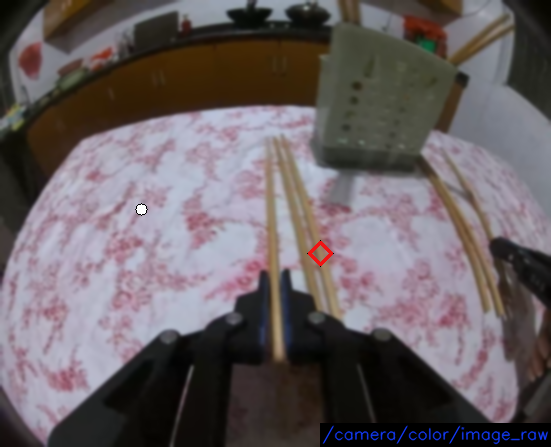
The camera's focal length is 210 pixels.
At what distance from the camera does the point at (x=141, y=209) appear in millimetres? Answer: 164 mm
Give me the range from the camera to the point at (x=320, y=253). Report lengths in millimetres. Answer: 143 mm
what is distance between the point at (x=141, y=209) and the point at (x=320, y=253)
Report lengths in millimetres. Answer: 156 mm
